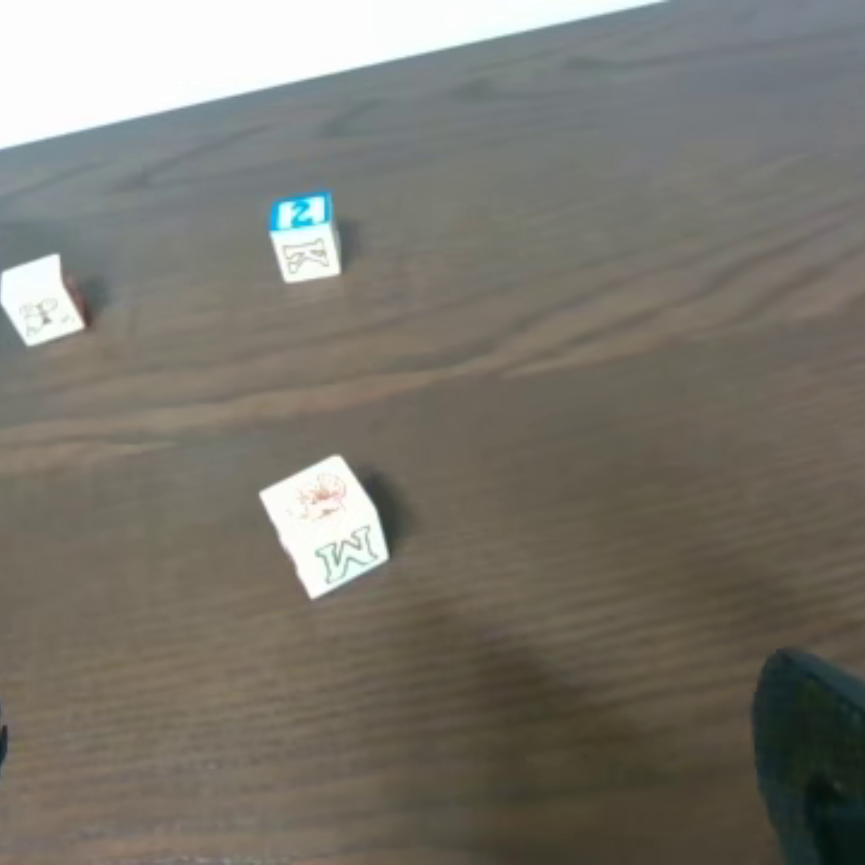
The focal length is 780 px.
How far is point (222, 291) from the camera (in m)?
0.395
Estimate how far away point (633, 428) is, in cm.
29.0
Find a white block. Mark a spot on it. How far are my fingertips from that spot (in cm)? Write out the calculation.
Where the fingertips would meet: pixel (363, 715), depth ≈ 9.5 cm
White block: pixel (39, 299), depth ≈ 37.5 cm
Forward = object depth − fingertip depth = 37.5 − 9.5 = 28.0 cm
Right of the fingertips ≈ -15.7 cm
Down from the fingertips ≈ -9.8 cm
Total distance = √(forward² + right² + down²) = √(28.0² + (-15.7)² + (-9.8)²) = 33.6 cm
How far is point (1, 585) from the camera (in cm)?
28.9
